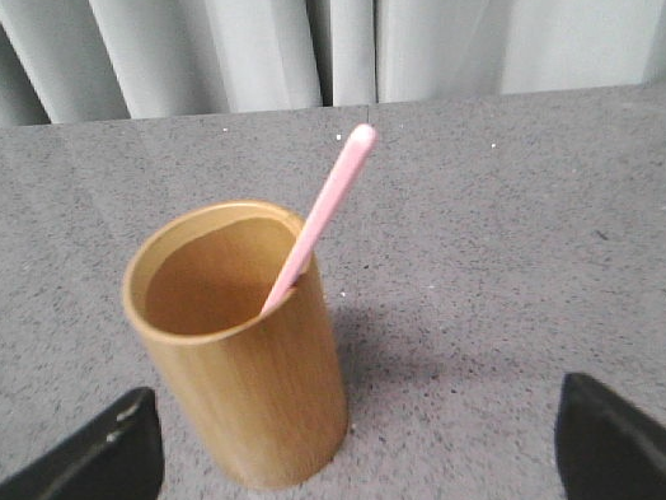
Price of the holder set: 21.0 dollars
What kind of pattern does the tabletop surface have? The surface is grey with a fine speckled pattern.
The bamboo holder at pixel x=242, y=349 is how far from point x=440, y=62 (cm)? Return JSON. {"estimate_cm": 41.0}
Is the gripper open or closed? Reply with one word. Open
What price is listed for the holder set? 21.0 dollars
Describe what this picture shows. A tan cup-shaped holder with a pink stick leaning in it stands on a speckled grey surface, with dark gripper tips in the lower corners and pale vertical folds behind.
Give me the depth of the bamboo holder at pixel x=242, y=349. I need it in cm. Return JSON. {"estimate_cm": 24.1}
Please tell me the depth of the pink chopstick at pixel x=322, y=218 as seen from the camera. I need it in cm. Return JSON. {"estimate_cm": 20.9}
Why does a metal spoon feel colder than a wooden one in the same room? Metal conducts heat away from your hand faster than wood does.
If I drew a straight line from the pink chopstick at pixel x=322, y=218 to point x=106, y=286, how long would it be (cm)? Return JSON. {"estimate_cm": 29.6}
